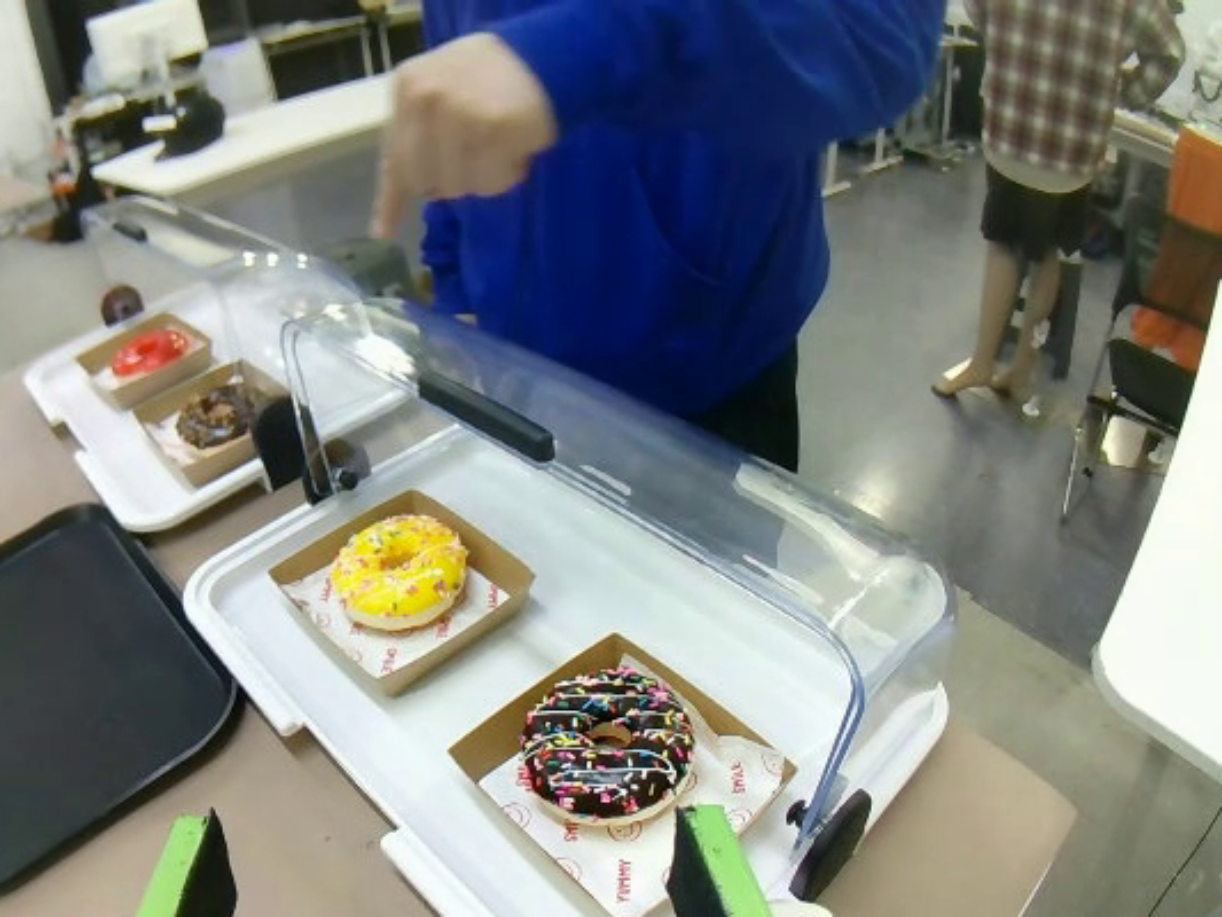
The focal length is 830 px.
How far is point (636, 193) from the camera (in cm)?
61.2
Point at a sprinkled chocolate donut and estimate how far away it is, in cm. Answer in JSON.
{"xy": [606, 743], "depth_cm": 42.8}
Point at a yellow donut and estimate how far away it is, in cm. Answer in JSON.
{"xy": [397, 574], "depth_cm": 54.0}
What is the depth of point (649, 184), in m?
0.61
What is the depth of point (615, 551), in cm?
59.2
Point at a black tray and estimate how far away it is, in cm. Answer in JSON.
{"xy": [51, 686], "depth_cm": 54.9}
